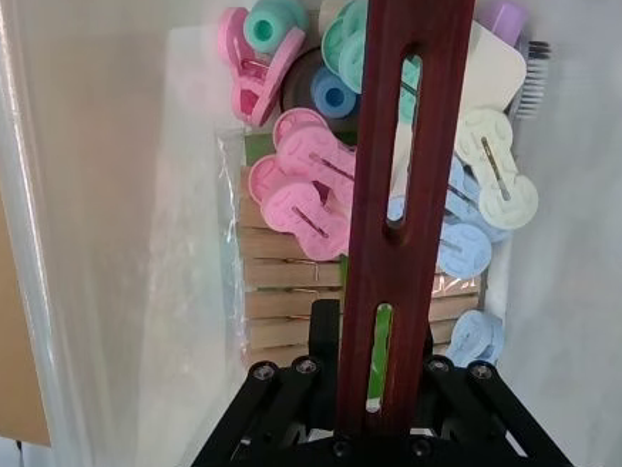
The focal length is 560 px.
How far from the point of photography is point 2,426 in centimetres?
43.3

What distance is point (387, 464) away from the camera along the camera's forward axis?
11.6 centimetres

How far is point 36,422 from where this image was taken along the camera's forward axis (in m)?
0.429

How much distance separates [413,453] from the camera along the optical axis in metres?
0.119

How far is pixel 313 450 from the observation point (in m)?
0.120
